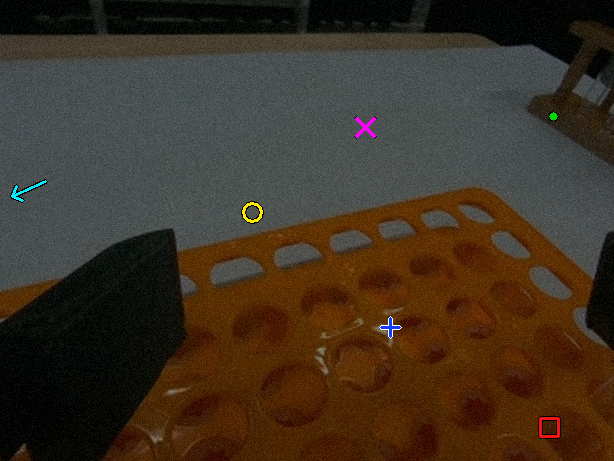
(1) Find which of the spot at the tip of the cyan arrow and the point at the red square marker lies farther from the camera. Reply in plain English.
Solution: Between the point at the red square marker and the spot at the tip of the cyan arrow, the one that lies farther from the camera is the spot at the tip of the cyan arrow.
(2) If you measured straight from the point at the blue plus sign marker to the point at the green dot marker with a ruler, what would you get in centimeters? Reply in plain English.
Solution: Measured point to point, the point at the blue plus sign marker and the point at the green dot marker are 34.7 cm apart.
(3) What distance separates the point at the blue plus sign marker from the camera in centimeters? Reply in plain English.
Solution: Relative to the camera, the point at the blue plus sign marker sits at a depth of 13.3 cm.
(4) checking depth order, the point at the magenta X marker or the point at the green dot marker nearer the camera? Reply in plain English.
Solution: Between the point at the green dot marker and the point at the magenta X marker, the nearer to the camera turns out to be the point at the magenta X marker.
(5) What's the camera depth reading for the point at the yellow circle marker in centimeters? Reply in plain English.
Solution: The camera sees the point at the yellow circle marker at a depth of 23.9 cm.
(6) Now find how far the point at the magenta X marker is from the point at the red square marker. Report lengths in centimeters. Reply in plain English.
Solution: Taking depth into account, the point at the red square marker and the point at the magenta X marker are 25.0 cm apart.
